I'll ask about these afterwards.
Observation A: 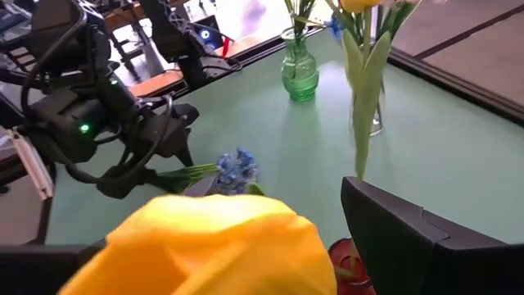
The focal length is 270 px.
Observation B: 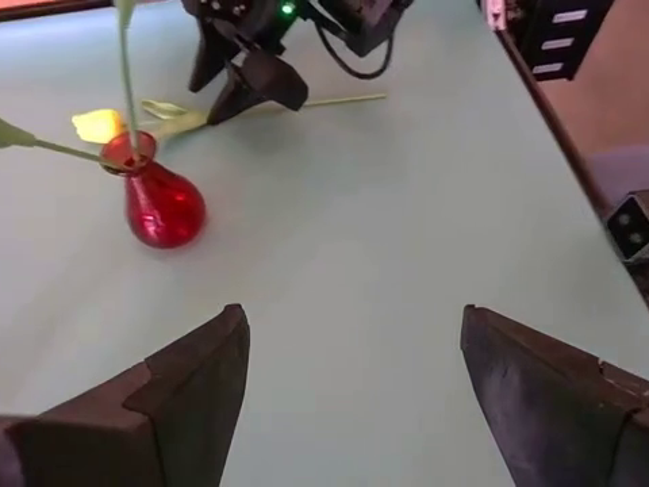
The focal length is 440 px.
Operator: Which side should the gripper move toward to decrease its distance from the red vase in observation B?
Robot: left
